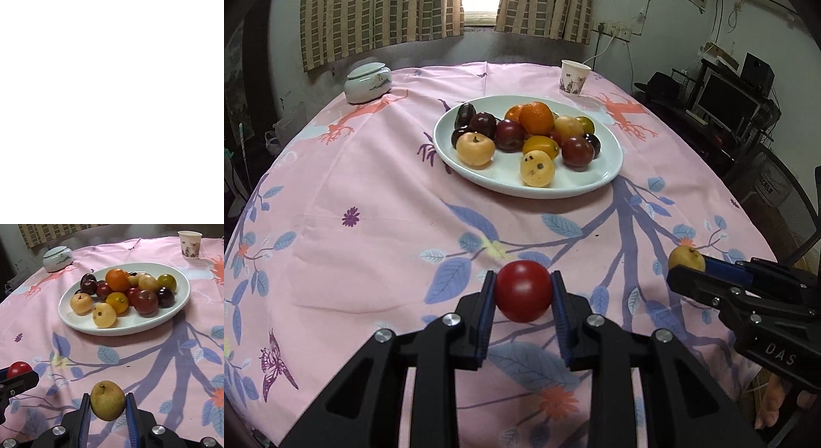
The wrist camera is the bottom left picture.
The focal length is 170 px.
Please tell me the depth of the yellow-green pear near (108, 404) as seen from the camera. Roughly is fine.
approx. 11 centimeters
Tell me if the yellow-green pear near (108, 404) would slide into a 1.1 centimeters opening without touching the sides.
no
